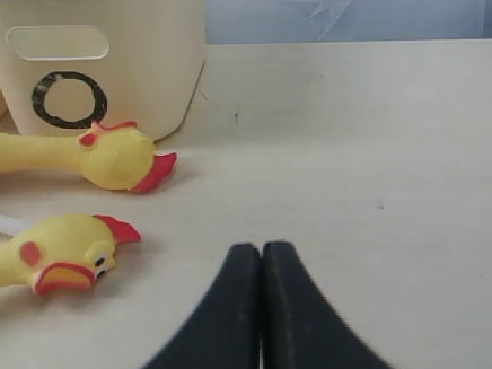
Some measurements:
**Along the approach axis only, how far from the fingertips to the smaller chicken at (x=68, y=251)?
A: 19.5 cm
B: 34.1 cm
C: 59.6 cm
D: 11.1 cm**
A

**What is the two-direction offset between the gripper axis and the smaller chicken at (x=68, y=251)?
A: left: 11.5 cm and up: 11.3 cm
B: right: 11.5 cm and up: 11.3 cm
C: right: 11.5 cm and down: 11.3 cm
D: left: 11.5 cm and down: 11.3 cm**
D

